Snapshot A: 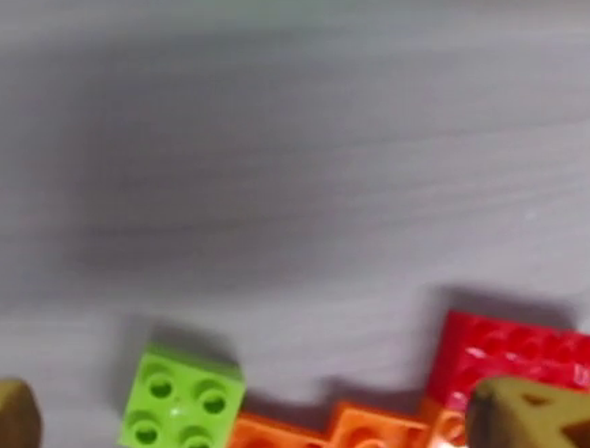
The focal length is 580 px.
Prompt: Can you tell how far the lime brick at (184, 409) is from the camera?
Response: 0.160 m.

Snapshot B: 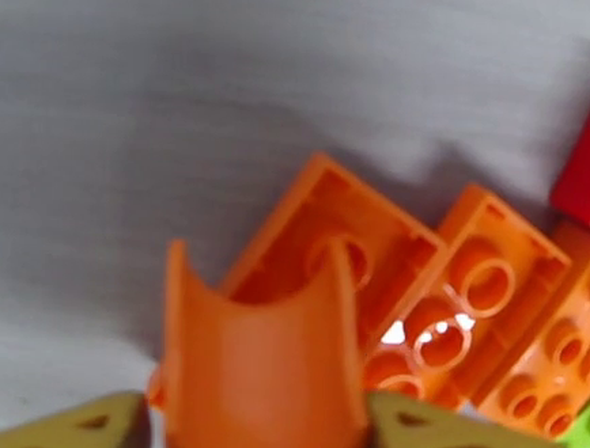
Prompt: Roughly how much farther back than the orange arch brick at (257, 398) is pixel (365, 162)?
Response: 0.028 m.

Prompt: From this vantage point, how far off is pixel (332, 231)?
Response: 0.111 m.

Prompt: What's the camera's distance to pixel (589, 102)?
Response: 0.122 m.

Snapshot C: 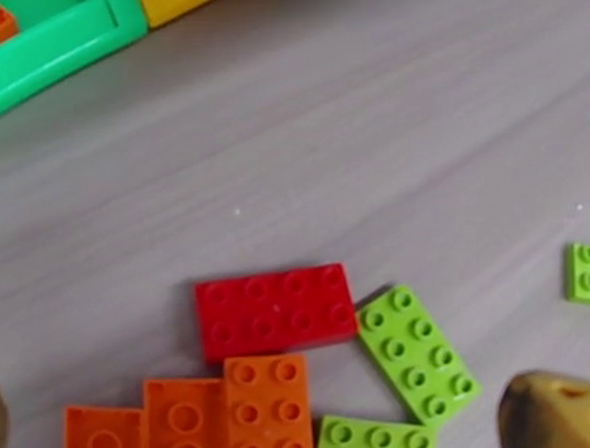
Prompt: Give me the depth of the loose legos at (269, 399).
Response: 0.214 m.

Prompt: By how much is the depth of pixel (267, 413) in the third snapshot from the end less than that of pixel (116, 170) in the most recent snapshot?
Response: 0.083 m.

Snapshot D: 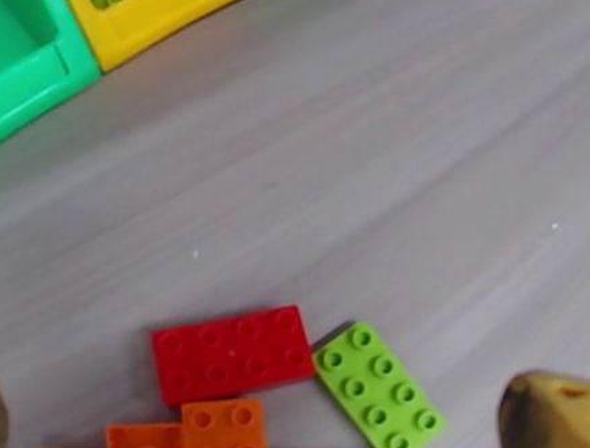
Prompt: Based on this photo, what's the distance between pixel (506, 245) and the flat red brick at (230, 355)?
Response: 0.156 m.

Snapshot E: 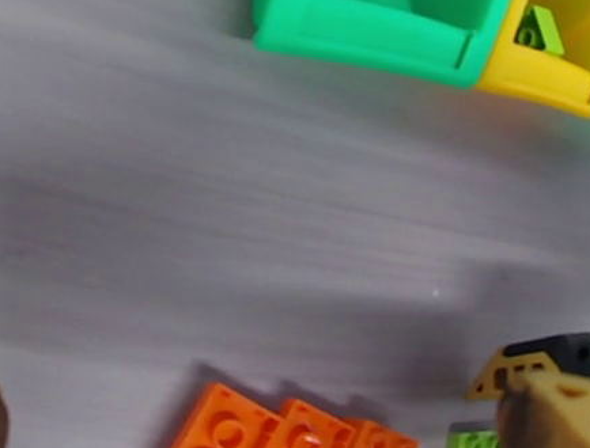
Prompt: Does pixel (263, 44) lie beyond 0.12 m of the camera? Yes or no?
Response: Yes.

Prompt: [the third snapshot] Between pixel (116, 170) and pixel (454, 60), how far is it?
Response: 0.213 m.

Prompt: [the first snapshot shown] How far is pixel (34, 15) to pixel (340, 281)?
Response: 0.138 m.

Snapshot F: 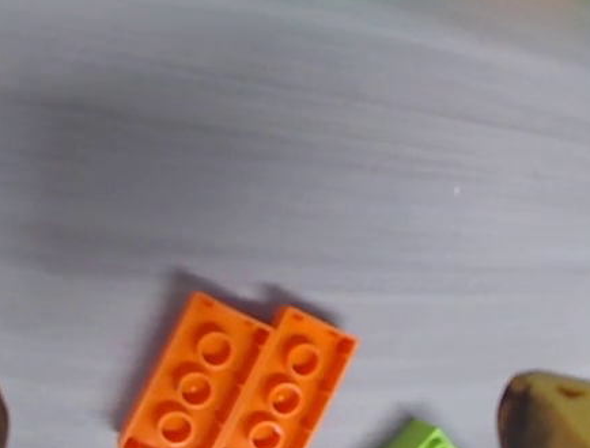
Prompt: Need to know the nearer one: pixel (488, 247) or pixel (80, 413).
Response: Pixel (80, 413).

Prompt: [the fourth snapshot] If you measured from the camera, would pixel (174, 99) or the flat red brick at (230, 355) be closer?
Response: The flat red brick at (230, 355).

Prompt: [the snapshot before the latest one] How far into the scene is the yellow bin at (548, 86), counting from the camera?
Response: 0.297 m.

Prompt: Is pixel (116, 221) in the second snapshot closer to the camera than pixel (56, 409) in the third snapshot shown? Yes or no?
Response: Yes.

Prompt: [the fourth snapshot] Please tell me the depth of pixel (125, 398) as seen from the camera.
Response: 0.233 m.

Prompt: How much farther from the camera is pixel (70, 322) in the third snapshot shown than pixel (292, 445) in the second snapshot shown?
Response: 0.146 m.

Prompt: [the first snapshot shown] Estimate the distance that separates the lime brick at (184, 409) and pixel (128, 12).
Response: 0.130 m.

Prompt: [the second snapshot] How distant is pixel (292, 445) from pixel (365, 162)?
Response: 0.060 m.

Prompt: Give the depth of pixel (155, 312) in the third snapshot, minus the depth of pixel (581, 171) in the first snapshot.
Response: 0.035 m.

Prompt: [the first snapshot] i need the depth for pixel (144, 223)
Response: 0.177 m.

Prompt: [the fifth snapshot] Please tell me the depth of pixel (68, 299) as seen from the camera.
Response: 0.196 m.

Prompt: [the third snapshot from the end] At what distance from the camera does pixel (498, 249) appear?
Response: 0.287 m.

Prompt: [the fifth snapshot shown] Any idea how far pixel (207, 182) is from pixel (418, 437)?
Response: 0.157 m.

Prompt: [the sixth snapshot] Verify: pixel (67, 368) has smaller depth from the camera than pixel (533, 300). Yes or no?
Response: Yes.

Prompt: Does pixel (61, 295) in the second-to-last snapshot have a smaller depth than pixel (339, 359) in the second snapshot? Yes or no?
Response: No.

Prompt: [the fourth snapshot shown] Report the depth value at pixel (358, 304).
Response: 0.266 m.

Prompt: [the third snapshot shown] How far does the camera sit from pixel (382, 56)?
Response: 0.326 m.

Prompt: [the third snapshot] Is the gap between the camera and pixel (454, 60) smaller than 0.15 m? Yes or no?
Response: No.

